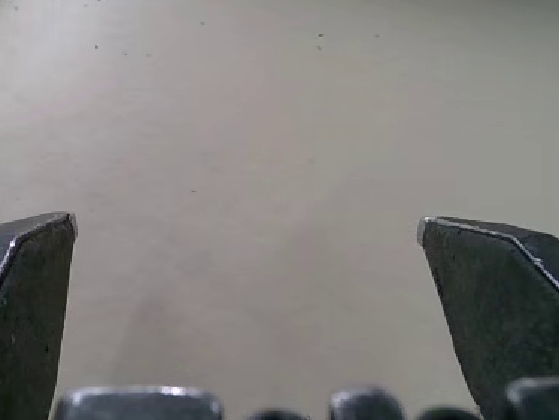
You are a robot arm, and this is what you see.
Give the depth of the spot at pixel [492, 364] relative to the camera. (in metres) It's 0.086 m away.
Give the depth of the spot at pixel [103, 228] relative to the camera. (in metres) It's 0.149 m away.
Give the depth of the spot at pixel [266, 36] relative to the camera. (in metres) It's 0.215 m away.
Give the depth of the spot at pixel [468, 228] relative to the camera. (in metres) It's 0.095 m away.
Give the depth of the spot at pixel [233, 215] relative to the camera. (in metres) It's 0.156 m away.
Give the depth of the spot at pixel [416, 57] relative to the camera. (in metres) It's 0.218 m away.
